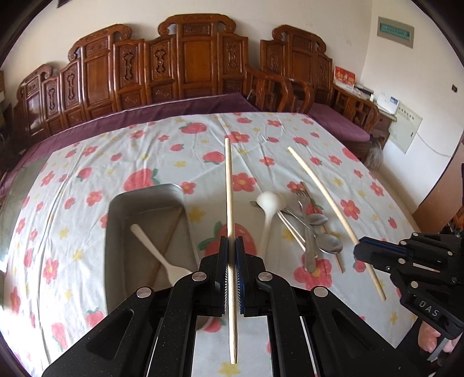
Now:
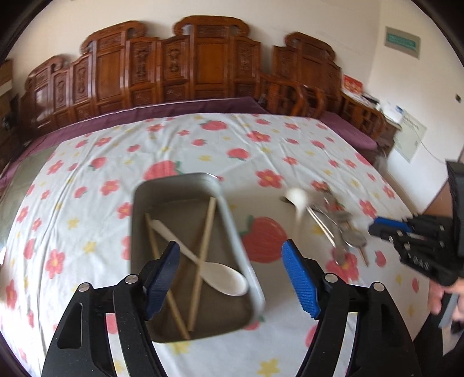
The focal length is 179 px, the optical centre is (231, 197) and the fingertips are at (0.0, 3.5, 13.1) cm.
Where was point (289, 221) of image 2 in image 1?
[258, 227]
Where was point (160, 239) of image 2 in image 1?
[140, 245]
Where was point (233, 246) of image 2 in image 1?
[195, 253]
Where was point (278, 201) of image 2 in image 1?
[248, 206]
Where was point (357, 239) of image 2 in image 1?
[330, 244]
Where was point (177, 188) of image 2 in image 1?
[148, 198]
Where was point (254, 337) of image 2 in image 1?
[216, 339]
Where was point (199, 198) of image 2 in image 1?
[172, 206]
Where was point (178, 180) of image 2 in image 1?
[148, 191]
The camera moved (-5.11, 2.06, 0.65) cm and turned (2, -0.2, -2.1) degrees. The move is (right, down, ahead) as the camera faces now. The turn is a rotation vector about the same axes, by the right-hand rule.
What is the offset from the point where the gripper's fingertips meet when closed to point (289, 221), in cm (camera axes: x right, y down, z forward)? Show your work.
Same point in image 1: (258, 227)
Lens distortion: too large to triangulate
Estimated depth ≈ 27.6 cm
Right of the camera ≈ 9.4 cm
Down from the camera ≈ 3.9 cm
From the fingertips = (right, down, depth) - fingertips = (9.4, 3.9, 27.6) - (0.0, 3.5, 13.1) = (9.4, 0.4, 14.5) cm
Between the fingers? no
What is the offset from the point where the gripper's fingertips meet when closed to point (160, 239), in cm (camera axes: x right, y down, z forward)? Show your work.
Same point in image 1: (140, 245)
Lens distortion: too large to triangulate
Estimated depth ≈ 23.2 cm
Right of the camera ≈ -10.0 cm
Down from the camera ≈ 5.9 cm
From the fingertips = (right, down, depth) - fingertips = (-10.0, 5.9, 23.2) - (0.0, 3.5, 13.1) = (-10.0, 2.4, 10.1) cm
Between the fingers? no
